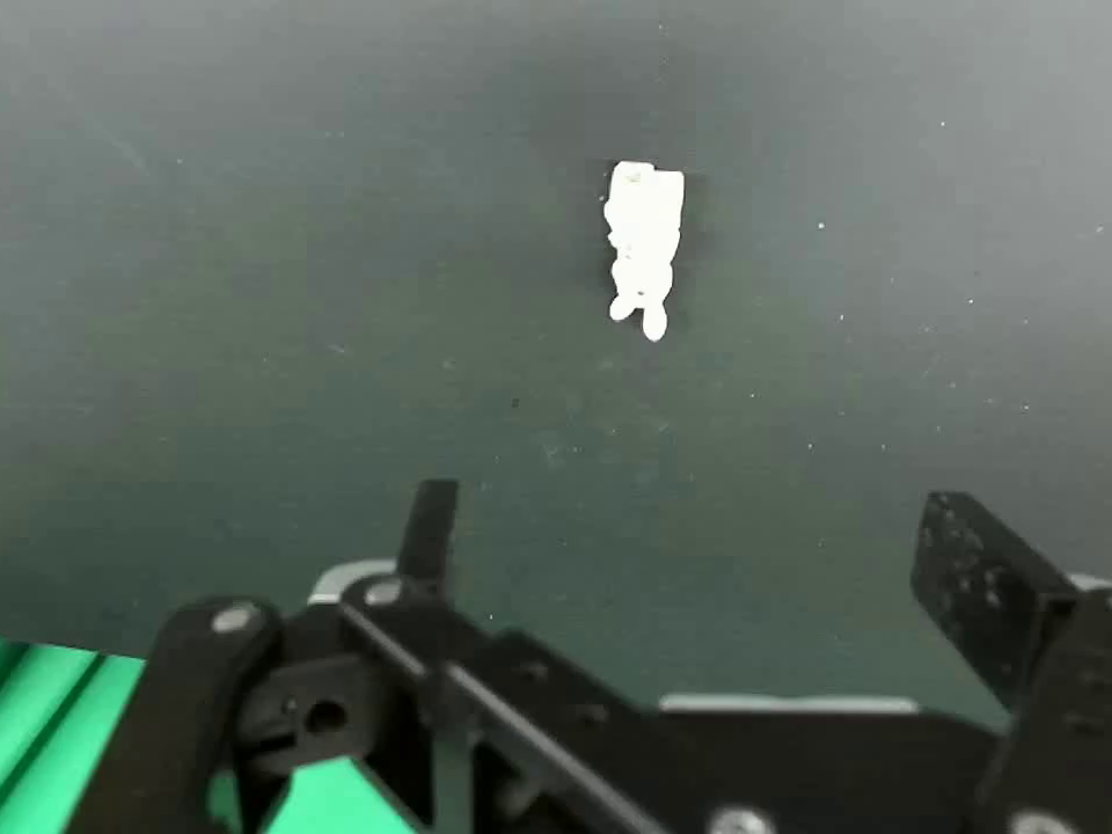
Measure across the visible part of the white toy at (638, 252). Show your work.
True span ~ 8.1 cm
Edges: (633, 312), (647, 162)
Apparent span = sqrt((647 - 633)**2 + (312 - 162)**2) = 151 px
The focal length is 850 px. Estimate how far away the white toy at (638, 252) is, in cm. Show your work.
Depth = focal length * true span / apparent span = 850 * 8.1 / 151 = 45.6 cm
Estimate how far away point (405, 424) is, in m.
0.576
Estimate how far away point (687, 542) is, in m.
0.614
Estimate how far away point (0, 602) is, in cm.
72.7
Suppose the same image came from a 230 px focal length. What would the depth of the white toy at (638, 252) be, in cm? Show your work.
Depth = focal length * true span / apparent span = 230 * 8.1 / 151 = 12.3 cm
